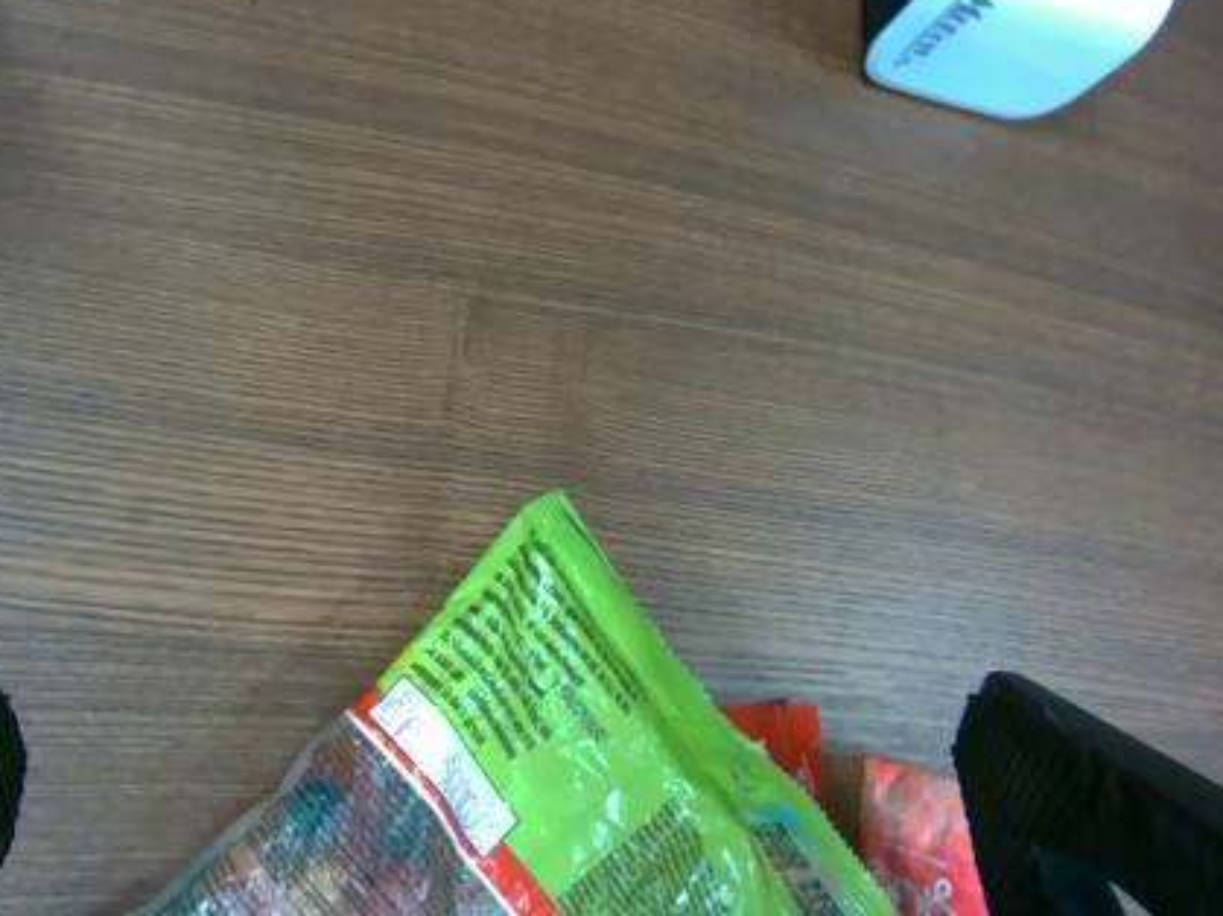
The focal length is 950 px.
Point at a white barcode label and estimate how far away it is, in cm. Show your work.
Pixel: (407, 713)
Opposite edges: (390, 693), (502, 838)
Apparent size = √((502 − 390)² + (838 − 693)²) = 183 px
True size ≈ 4.5 cm
Depth = focal length × true size ÷ apparent size = 950 × 4.5 ÷ 183 = 23.4 cm
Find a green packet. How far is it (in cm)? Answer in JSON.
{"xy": [535, 783], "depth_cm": 22.6}
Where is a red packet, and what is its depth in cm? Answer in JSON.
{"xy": [917, 841], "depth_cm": 24.9}
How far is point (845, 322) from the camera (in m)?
0.314
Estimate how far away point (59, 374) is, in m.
0.235
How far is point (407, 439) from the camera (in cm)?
26.0
